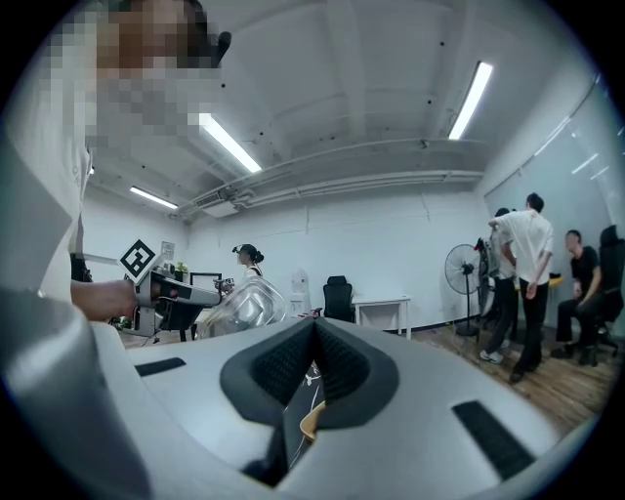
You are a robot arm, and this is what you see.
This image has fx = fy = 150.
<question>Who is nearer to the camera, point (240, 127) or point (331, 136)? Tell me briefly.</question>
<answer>It's point (240, 127).</answer>
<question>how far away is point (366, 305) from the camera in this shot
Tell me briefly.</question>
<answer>That's 1.97 meters.</answer>
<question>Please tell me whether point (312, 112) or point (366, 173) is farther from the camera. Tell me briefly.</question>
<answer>Looks like point (366, 173).</answer>
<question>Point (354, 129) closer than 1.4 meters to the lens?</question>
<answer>No.</answer>
